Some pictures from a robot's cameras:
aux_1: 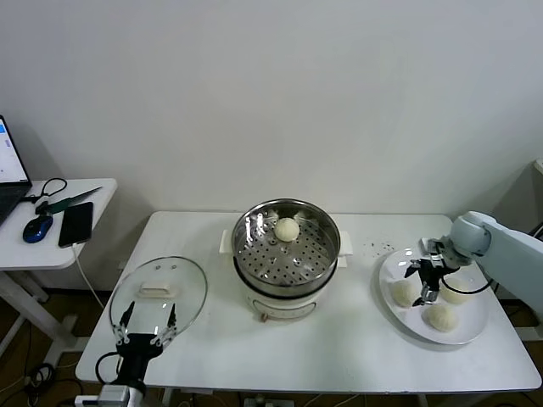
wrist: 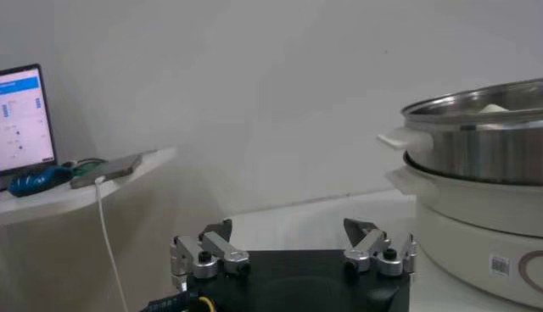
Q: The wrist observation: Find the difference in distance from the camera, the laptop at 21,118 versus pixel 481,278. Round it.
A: Approximately 31cm
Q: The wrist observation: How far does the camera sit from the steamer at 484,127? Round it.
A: Approximately 27cm
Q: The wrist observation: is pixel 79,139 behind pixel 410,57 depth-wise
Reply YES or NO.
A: YES
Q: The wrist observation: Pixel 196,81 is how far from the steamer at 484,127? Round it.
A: Approximately 58cm
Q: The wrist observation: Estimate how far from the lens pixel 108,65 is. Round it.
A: Approximately 68cm
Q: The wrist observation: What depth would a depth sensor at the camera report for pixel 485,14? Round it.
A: Approximately 59cm
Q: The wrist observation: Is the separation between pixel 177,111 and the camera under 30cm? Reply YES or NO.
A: NO
